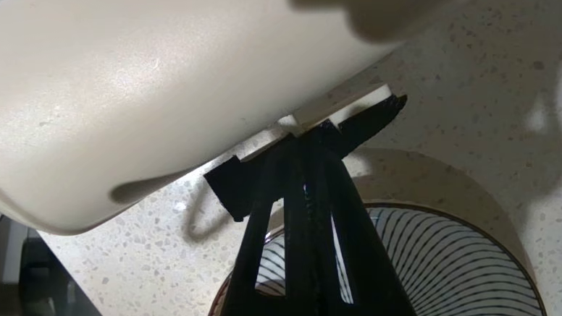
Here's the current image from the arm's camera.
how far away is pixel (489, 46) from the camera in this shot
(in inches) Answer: Around 9.5in.
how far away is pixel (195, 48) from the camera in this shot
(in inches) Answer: Around 3.2in.
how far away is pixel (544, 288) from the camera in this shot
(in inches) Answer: Around 10.6in.
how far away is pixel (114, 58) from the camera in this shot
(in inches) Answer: Around 3.2in.
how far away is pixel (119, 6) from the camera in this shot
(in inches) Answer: Around 3.1in.
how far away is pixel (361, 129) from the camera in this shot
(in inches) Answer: Around 5.4in.
